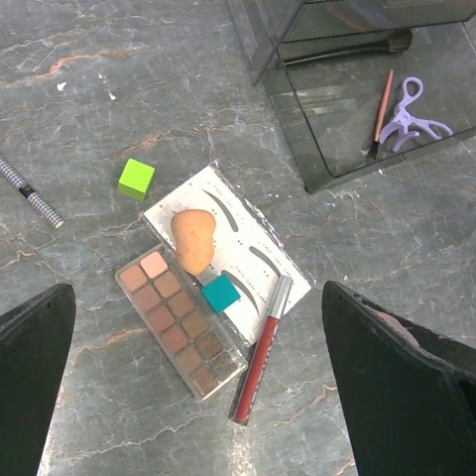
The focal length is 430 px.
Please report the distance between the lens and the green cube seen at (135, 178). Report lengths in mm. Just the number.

367

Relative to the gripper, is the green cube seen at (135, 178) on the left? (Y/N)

Y

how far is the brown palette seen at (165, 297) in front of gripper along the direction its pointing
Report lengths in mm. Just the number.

115

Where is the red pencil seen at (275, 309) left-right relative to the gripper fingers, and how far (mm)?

right 67

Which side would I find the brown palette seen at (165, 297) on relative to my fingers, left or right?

left

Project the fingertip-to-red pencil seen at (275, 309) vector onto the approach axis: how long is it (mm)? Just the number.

111

